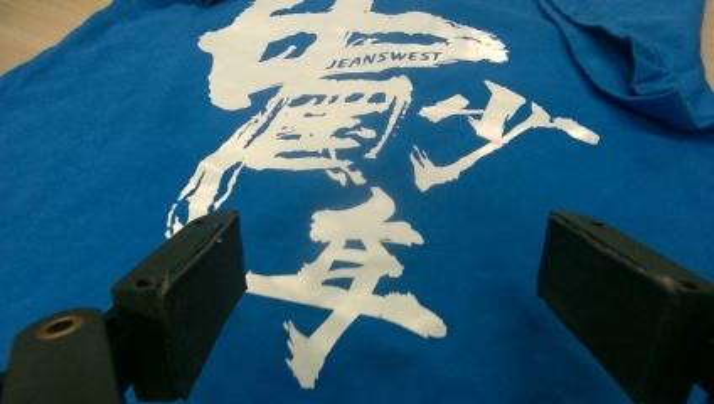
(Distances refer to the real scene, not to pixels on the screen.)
| est. distance point [558, 202] to point [485, 186] | 1.0 in |
| est. distance point [482, 298] to point [376, 292] | 1.3 in |
| est. distance point [442, 278] to point [418, 81] | 3.8 in |
| distance from camera to point [558, 202] | 5.0 in |
